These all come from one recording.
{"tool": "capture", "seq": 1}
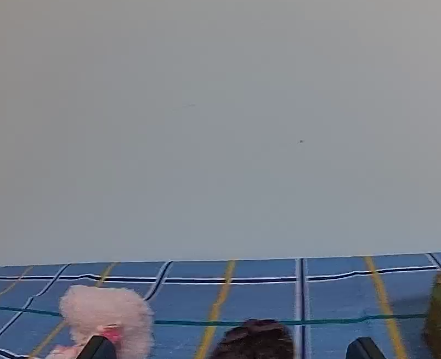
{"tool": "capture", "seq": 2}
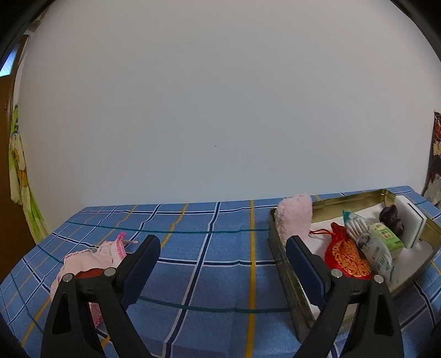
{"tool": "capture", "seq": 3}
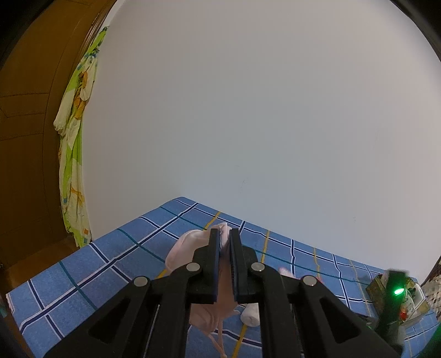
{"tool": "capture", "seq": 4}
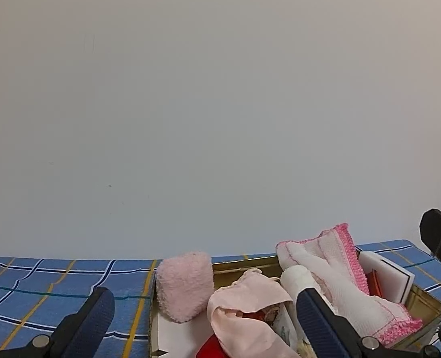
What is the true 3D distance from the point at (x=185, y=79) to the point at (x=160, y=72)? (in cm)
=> 4.2 cm.
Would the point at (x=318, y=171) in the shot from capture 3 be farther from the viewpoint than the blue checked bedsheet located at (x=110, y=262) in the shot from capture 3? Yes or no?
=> Yes.
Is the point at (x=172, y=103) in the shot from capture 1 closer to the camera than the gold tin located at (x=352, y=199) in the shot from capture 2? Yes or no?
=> No.
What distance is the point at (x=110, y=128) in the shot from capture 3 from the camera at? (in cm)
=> 59.7 cm.
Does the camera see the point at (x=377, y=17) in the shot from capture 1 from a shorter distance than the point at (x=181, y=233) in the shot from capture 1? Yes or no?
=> Yes.
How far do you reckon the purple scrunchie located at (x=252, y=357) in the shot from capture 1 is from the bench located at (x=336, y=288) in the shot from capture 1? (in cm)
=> 13.0 cm.
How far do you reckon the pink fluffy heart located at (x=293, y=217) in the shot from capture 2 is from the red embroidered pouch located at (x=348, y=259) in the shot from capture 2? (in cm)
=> 9.0 cm.
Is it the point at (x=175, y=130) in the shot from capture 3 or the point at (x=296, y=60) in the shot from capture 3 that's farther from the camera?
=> The point at (x=175, y=130) in the shot from capture 3.
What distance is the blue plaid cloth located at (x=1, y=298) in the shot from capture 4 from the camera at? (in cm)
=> 22.7 cm.
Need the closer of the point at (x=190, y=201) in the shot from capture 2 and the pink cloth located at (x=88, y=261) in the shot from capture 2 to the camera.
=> The pink cloth located at (x=88, y=261) in the shot from capture 2.
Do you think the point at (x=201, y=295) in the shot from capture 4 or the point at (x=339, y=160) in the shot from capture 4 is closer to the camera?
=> The point at (x=201, y=295) in the shot from capture 4.
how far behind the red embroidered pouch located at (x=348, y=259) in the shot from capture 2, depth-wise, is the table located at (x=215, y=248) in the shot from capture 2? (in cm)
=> 12.4 cm.
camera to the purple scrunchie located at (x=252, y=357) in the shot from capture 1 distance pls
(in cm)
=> 20.7 cm.
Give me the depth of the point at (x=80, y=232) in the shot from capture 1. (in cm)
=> 42.0 cm.
